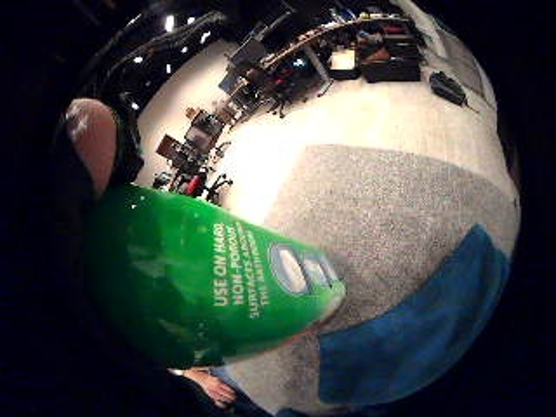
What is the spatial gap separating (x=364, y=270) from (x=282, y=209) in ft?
0.417

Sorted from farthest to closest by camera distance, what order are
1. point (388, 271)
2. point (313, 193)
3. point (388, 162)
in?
point (313, 193) → point (388, 162) → point (388, 271)

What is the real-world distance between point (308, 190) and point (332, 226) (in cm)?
6.0

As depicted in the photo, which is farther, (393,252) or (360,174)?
(360,174)

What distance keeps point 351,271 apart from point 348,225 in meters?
0.045

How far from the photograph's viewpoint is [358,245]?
10.6 centimetres

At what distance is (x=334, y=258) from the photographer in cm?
11.6

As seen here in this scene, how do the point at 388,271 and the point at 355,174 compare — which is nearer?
the point at 388,271

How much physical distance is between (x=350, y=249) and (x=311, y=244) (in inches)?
1.64

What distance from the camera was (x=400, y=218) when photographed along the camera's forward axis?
0.089 m

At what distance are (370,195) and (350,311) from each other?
0.112 m

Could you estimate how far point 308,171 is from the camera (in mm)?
183

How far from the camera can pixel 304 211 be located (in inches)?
6.34

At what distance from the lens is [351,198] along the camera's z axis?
12.8cm

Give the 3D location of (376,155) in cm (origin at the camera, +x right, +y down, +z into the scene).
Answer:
(10.8, -5.2, 12.5)

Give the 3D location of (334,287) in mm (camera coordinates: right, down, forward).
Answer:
(42, 69, 88)

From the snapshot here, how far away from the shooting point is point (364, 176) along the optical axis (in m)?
0.127

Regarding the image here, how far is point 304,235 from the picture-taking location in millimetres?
147

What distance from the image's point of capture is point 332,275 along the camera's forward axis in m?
0.097

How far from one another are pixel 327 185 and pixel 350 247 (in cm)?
7.7

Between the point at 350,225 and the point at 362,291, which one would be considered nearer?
the point at 362,291

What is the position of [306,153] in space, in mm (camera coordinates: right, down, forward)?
(39, -75, 200)

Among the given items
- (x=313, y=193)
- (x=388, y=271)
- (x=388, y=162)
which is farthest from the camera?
(x=313, y=193)
